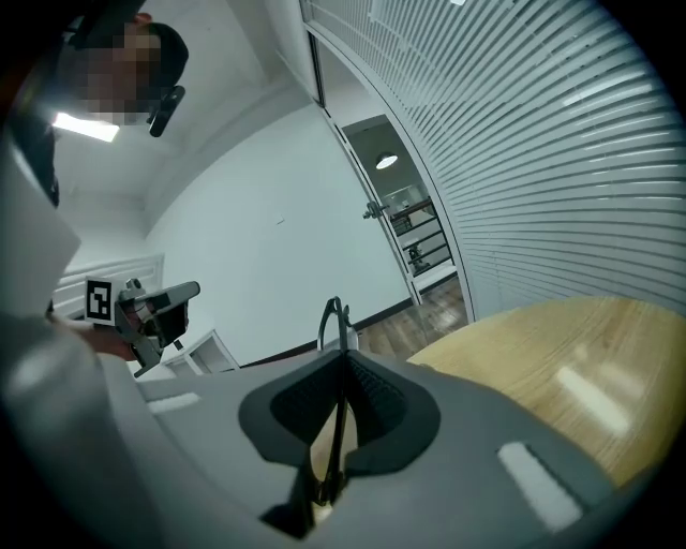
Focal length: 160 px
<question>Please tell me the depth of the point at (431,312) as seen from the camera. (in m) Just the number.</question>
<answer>1.38</answer>
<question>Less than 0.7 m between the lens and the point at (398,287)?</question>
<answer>no</answer>
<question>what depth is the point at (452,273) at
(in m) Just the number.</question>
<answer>1.67</answer>
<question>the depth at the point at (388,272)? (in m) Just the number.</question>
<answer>1.59</answer>
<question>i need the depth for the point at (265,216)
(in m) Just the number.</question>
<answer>1.48</answer>
